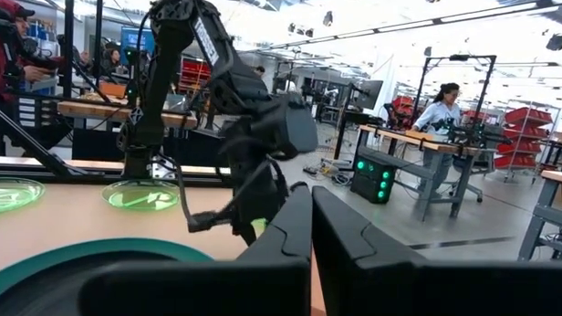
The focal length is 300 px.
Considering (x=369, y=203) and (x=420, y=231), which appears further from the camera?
(x=369, y=203)

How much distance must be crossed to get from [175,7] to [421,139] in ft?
10.31

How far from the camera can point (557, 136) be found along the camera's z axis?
15.649 feet

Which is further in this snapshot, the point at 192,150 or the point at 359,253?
the point at 192,150

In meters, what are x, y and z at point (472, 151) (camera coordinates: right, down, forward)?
(2.072, -0.075, 3.178)

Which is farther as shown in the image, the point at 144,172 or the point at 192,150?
the point at 192,150

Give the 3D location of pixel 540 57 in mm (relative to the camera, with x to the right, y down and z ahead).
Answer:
(4092, -1588, 4596)

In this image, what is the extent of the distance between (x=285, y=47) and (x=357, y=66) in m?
1.39

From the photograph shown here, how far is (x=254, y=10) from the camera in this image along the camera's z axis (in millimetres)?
5298

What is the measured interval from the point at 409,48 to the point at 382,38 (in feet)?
1.61

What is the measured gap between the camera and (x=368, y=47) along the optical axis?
5321mm

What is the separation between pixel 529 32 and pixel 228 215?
604.2 cm

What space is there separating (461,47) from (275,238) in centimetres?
585.9

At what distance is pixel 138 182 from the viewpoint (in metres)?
0.70

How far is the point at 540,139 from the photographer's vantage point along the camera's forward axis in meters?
4.70

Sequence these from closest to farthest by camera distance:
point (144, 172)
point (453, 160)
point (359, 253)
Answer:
1. point (359, 253)
2. point (144, 172)
3. point (453, 160)

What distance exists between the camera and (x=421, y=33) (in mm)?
4895

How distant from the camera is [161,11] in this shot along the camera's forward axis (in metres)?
0.52

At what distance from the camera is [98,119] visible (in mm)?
1704

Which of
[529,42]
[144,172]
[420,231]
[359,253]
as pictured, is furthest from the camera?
[529,42]

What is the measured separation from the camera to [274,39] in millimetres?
5487

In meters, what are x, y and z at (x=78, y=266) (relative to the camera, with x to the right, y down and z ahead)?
(-0.241, 0.128, 0.346)

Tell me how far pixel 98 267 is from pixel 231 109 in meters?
0.26
